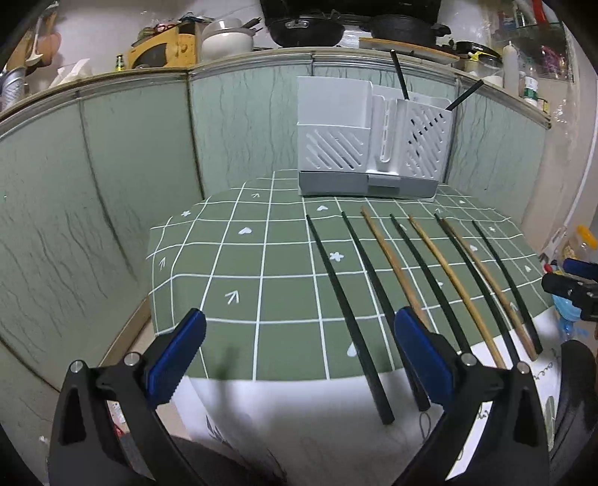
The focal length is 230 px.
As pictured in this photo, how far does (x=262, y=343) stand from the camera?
15.5 centimetres

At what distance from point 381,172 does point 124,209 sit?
0.644 metres

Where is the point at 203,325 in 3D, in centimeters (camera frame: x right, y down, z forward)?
(-4.8, 3.9, 10.4)

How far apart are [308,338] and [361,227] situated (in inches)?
6.41

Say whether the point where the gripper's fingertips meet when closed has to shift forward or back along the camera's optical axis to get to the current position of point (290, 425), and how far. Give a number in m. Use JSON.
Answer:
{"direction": "back", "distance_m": 0.022}

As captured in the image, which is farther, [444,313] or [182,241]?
[182,241]

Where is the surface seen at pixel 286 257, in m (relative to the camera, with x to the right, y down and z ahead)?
(-0.013, 0.010, 0.231)

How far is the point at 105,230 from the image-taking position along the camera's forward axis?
17.53 inches

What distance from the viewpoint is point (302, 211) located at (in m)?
0.306

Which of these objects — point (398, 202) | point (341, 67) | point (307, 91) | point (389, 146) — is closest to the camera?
point (307, 91)

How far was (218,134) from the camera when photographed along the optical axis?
71.1 centimetres

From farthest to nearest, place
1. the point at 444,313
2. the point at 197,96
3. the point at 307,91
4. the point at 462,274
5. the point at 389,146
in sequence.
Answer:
the point at 197,96
the point at 389,146
the point at 307,91
the point at 462,274
the point at 444,313

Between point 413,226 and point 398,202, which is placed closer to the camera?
point 413,226

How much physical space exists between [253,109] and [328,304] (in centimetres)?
69.3

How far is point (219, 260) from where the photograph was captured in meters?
0.225

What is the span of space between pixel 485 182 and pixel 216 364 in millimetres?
867

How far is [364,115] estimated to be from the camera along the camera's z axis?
277 millimetres

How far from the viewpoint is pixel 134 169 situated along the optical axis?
1.681 feet

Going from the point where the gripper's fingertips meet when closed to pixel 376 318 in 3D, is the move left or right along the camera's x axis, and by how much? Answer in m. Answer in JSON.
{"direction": "right", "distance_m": 0.063}

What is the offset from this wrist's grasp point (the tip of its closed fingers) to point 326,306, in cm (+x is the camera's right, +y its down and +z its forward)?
(2.2, 1.3, 5.2)

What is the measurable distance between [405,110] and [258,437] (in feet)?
1.275

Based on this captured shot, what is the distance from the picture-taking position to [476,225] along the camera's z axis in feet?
0.938

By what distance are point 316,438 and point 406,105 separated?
37.6cm

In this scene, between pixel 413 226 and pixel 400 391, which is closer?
pixel 400 391

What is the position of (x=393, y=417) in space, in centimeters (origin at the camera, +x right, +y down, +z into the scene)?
(5.9, 10.7, 10.7)

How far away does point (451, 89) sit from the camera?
44.7 centimetres

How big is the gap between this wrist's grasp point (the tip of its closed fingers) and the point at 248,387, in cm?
6.5
